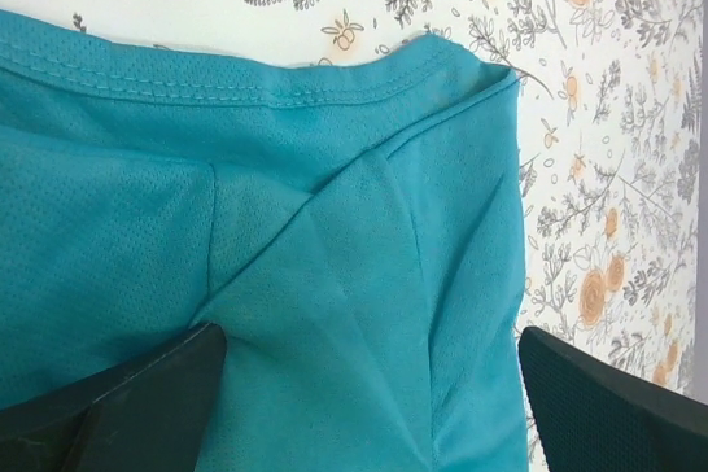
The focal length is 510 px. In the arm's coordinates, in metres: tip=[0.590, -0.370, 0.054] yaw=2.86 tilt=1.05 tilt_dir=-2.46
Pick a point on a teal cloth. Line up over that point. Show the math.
Teal cloth: pixel (331, 282)
Where the gripper would land: (317, 324)
Error right in the image ≈ 0.008 m
Error up in the image ≈ 0.013 m
Image right, in the arm's axes = (cos(yaw), sin(yaw)) = (cos(2.86), sin(2.86)) = (-0.961, 0.278)
Image up, in the arm's axes = (-sin(yaw), cos(yaw)) = (-0.278, -0.961)
Move = error right * image right + error up * image up = 0.008 * (-0.961, 0.278) + 0.013 * (-0.278, -0.961) = (-0.011, -0.010) m
Goal = tip + move = (0.590, -0.370) + (-0.011, -0.010) = (0.579, -0.380) m
Distance to move = sqrt((-0.011)^2 + (-0.010)^2) = 0.015 m
Already lined up (within 0.02 m)? 0.015 < 0.02, so yes
